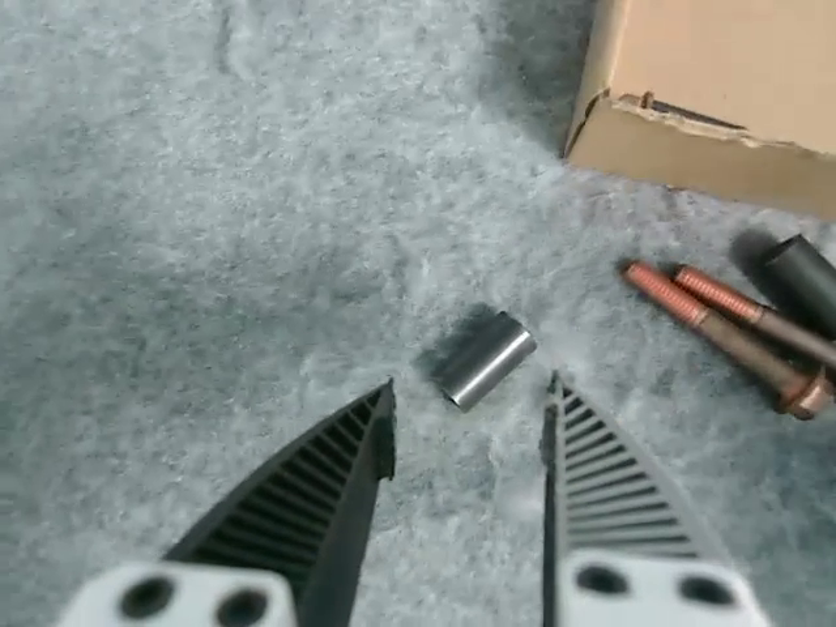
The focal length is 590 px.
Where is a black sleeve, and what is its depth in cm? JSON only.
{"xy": [800, 274], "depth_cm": 19.2}
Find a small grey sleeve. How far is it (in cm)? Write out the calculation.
Pixel: (483, 359)
Opposite edges: (449, 398), (522, 325)
Size in the image = sqrt((522 - 449)^2 + (398 - 325)^2) = 103 px
Physical size: about 3.4 cm
Distance = focal length * physical size / size in the image = 590 * 3.4 / 103 = 19.5 cm
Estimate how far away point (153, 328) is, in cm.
21.0
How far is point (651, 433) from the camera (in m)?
0.20
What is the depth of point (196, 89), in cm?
22.3
